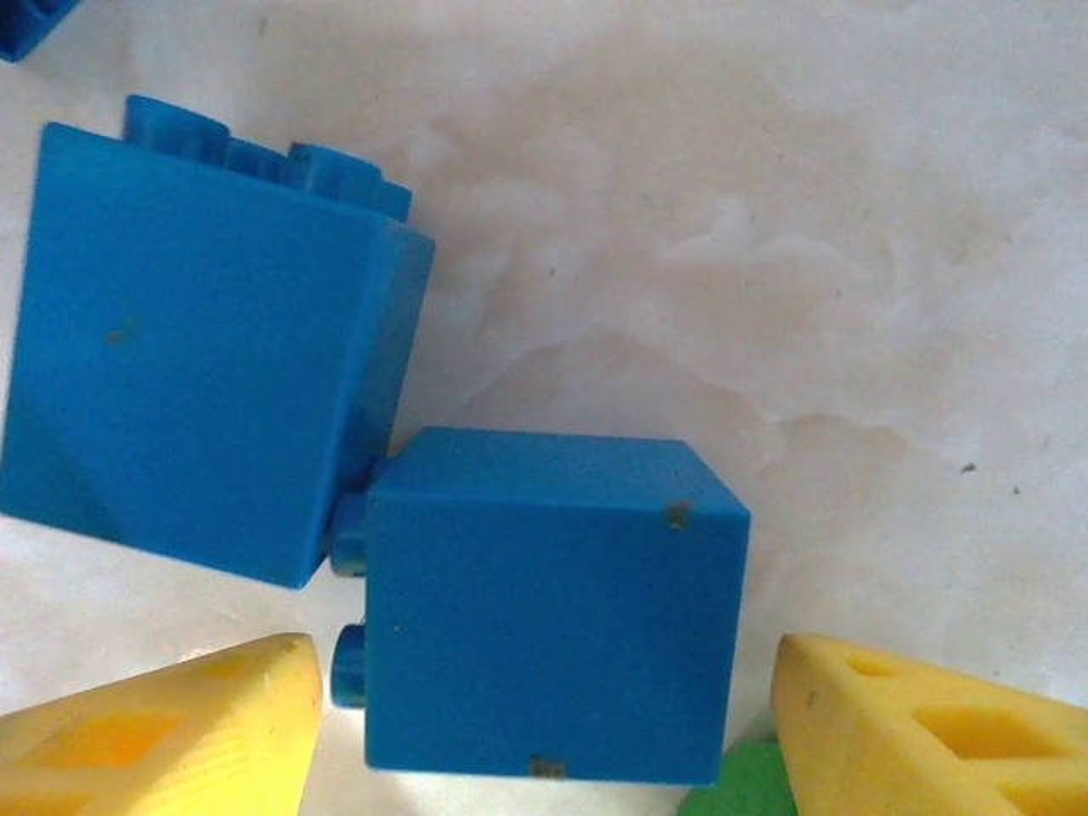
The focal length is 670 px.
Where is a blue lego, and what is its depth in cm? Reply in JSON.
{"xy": [549, 629], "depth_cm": 6.7}
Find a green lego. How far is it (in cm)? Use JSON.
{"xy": [753, 786], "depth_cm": 10.0}
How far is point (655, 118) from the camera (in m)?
0.089
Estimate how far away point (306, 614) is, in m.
0.102
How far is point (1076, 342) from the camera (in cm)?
9.5
